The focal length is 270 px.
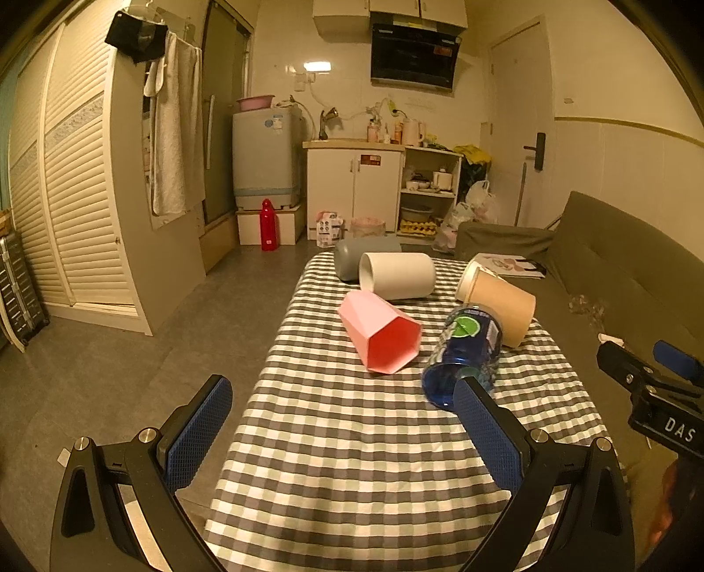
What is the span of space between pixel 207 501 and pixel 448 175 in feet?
7.911

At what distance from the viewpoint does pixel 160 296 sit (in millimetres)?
1085

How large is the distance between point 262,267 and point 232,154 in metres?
0.943

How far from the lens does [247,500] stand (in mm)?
146

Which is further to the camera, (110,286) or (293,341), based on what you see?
(110,286)

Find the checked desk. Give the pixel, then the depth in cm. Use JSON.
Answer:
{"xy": [352, 462], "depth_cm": 18.1}

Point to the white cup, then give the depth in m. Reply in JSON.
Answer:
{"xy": [398, 276], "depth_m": 0.358}

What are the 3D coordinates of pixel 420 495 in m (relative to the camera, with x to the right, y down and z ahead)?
(0.057, 0.142, 0.154)

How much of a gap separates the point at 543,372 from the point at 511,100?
215.7 cm

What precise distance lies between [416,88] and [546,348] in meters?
2.409

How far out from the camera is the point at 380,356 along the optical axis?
0.841ft

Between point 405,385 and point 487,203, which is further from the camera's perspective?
point 487,203

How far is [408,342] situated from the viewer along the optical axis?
0.871 ft

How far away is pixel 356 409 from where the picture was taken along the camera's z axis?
0.750ft

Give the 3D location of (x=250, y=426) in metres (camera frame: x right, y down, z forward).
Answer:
(-0.079, 0.107, 0.205)

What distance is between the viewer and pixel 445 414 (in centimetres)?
22.1

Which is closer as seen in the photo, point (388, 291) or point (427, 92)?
point (388, 291)

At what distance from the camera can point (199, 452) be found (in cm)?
7.3

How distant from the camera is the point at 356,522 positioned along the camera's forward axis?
0.138 metres
